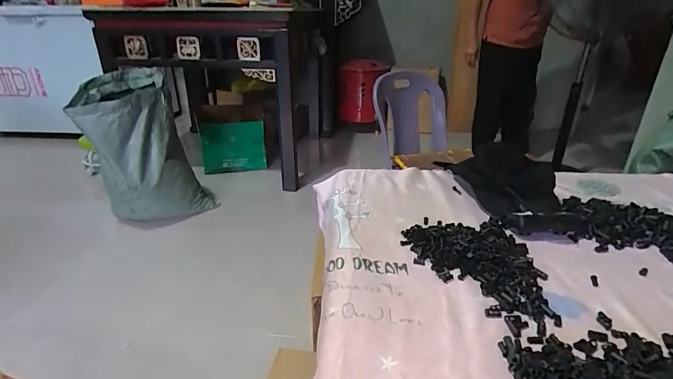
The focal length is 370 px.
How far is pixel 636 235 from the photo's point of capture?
0.613 meters

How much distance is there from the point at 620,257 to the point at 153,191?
5.116 ft

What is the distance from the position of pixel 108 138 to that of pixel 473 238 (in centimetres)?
134.9

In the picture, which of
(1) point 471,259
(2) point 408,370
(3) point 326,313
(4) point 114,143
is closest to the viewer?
(2) point 408,370

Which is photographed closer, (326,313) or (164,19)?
(326,313)

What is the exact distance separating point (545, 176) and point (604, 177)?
0.220 m

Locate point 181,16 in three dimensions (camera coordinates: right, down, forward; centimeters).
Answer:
(-65.1, -72.5, 156.5)

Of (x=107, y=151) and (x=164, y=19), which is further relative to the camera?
(x=164, y=19)

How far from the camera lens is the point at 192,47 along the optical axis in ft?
5.014

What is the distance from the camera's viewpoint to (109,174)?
1.494 metres

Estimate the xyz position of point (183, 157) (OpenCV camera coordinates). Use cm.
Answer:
(-63.3, -13.4, 154.9)

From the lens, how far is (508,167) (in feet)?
2.534

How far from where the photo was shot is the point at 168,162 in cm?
153.4

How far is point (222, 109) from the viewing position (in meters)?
2.286

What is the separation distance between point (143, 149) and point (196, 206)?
1.281 ft

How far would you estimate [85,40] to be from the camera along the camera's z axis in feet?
6.854

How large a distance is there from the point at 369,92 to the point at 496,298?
2560 mm

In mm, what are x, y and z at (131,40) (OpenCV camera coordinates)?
(-851, -615, 1550)

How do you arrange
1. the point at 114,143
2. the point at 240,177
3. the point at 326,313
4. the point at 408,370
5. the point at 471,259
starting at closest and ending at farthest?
the point at 408,370, the point at 326,313, the point at 471,259, the point at 114,143, the point at 240,177

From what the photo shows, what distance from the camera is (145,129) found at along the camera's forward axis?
4.736 ft

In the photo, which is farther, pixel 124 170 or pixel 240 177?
pixel 240 177

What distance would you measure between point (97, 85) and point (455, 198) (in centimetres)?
141.8

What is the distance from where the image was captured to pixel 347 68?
2713mm
